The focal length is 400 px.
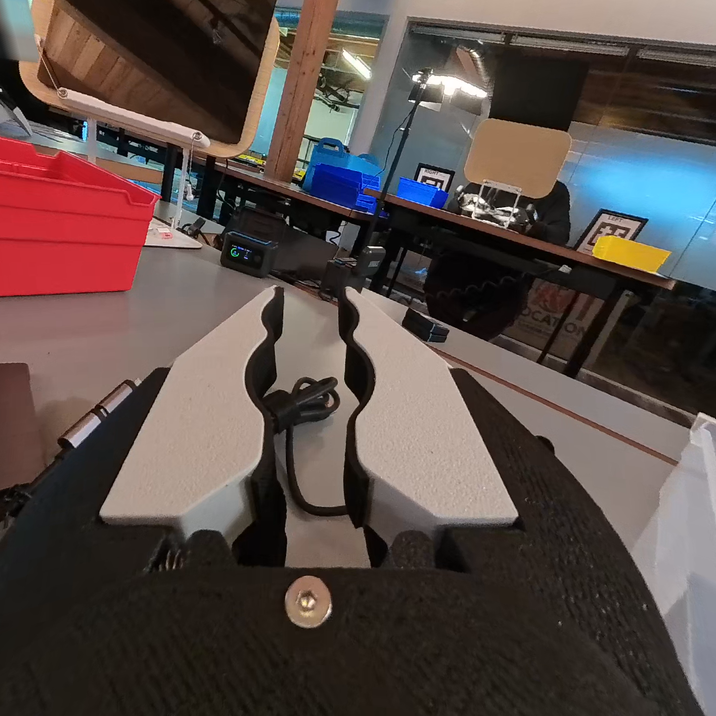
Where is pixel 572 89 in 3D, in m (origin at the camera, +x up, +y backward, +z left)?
(0.900, -1.338, -0.698)

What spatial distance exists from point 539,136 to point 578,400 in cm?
132.7

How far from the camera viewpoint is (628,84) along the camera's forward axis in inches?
124.62

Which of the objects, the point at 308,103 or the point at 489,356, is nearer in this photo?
the point at 489,356

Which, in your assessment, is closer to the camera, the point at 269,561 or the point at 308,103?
the point at 269,561

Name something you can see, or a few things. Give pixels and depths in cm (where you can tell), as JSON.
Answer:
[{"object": "brown flat hub", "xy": [9, 429], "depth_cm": 18.0}, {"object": "coiled black cable", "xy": [302, 408]}]

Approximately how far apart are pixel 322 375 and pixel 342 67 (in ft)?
15.443

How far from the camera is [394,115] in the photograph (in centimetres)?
381.5

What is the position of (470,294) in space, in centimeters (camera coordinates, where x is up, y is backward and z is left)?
(29.0, -176.9, -47.0)

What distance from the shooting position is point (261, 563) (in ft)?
0.597

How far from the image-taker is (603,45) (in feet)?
10.220

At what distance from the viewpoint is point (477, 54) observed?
11.488 feet

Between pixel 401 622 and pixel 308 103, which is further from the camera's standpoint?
pixel 308 103

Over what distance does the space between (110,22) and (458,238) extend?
4.722 ft

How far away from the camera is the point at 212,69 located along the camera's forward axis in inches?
21.07

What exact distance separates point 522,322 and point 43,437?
402.8 cm

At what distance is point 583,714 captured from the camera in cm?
4.8

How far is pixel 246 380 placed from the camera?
90 millimetres
